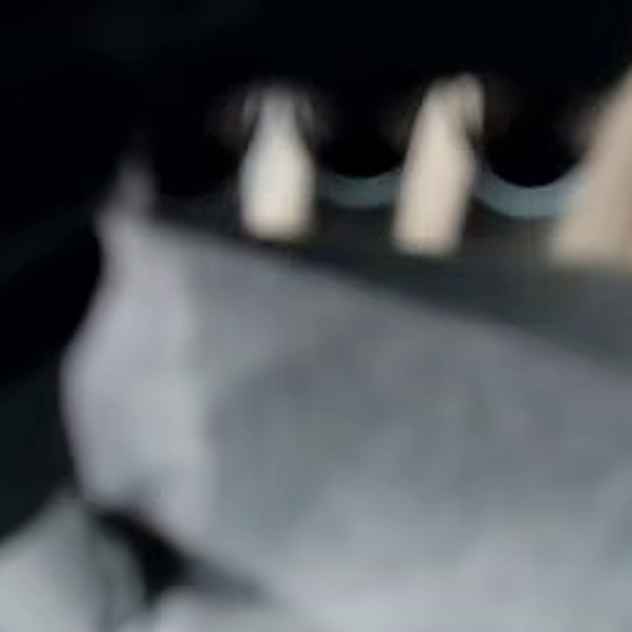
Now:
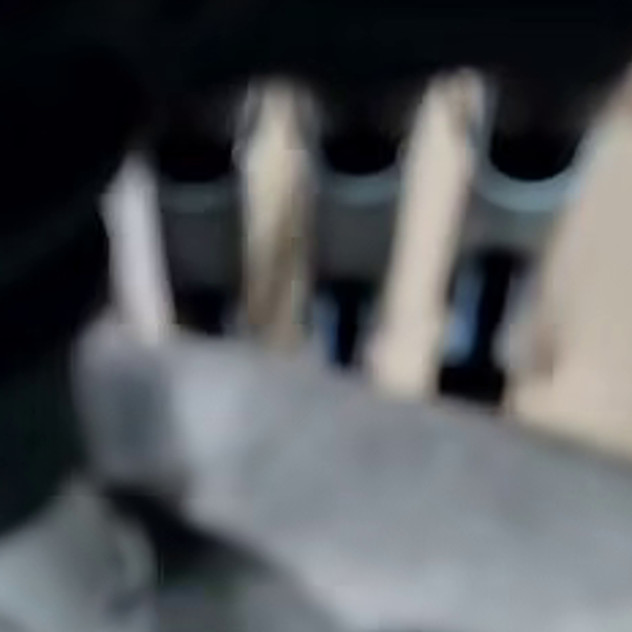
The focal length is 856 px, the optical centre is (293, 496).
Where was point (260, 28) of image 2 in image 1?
on the gripper
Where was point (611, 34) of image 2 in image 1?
on the gripper
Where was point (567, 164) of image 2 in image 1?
on the gripper
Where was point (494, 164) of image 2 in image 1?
on the gripper
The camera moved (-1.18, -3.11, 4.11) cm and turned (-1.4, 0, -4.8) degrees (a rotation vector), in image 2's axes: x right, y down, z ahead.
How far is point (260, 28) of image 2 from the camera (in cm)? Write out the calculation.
Same point in image 1: it moves with the camera, so can't triangulate
Estimated depth ~ 6.8 cm
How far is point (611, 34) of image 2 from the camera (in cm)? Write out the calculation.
Same point in image 1: it moves with the camera, so can't triangulate
Estimated depth ~ 7.3 cm
